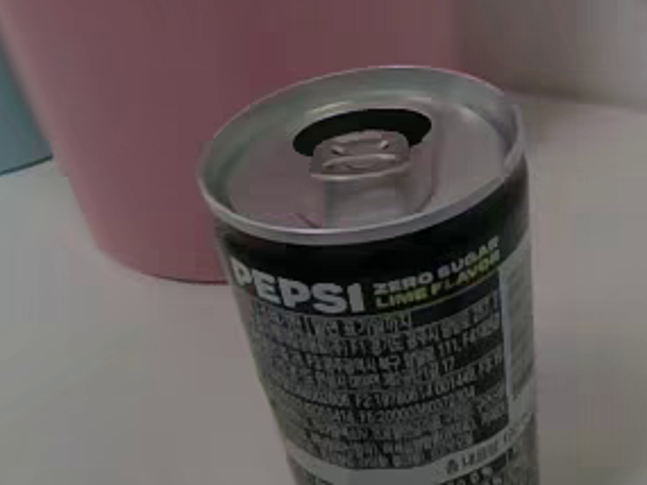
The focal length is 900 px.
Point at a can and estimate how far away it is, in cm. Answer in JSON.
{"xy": [377, 268], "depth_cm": 13.1}
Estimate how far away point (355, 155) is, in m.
0.15
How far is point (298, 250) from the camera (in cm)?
13.0
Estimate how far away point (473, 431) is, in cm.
15.7
